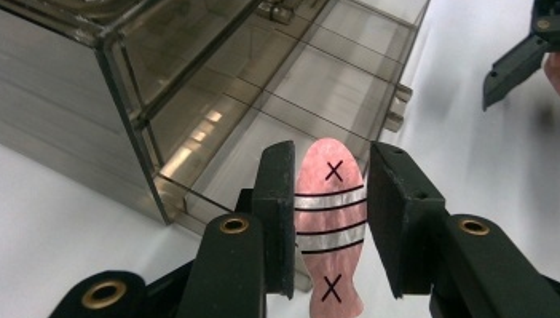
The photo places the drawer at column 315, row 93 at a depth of 8.5 inches.
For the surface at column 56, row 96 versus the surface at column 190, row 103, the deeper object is the surface at column 190, row 103.
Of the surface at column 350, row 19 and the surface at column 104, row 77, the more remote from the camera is the surface at column 350, row 19.
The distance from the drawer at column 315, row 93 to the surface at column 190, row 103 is 4.1 inches.
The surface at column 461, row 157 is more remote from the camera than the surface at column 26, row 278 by 2.3 inches.
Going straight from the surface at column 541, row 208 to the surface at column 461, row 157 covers 2.0 inches.
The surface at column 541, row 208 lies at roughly 7.5 inches from the camera.
